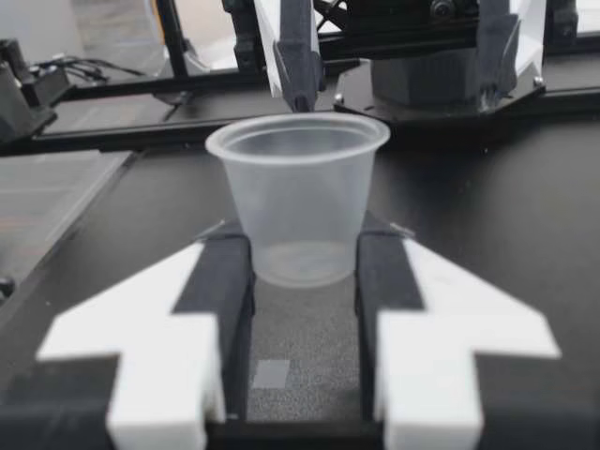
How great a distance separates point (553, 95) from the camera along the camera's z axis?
53.0 cm

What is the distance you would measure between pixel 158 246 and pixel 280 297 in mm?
128

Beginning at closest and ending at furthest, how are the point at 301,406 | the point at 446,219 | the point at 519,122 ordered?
the point at 301,406, the point at 446,219, the point at 519,122

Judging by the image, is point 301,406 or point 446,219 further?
point 446,219

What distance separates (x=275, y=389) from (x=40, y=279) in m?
0.231

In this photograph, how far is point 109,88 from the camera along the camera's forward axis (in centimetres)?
84.2

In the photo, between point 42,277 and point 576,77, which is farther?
point 576,77

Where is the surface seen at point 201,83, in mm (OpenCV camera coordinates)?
(-128, -200, 797)

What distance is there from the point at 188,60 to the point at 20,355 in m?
0.520

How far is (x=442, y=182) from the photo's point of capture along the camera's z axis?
0.484m

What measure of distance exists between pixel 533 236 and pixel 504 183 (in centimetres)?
7.8

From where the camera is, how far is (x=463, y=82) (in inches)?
20.60

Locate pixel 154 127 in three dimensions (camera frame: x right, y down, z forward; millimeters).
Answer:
(-158, -117, 660)

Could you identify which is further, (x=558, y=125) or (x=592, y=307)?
(x=558, y=125)

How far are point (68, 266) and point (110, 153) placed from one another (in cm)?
24.9

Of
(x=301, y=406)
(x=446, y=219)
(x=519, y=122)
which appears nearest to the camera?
(x=301, y=406)

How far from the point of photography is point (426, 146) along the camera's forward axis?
1.780 ft

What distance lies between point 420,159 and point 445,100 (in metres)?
0.063

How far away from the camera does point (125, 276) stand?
1.441ft

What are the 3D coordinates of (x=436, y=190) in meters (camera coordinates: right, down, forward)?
(0.110, -0.034, 0.474)

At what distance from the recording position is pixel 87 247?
1.592ft

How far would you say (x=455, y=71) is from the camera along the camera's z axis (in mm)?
517

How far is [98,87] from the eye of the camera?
33.23 inches
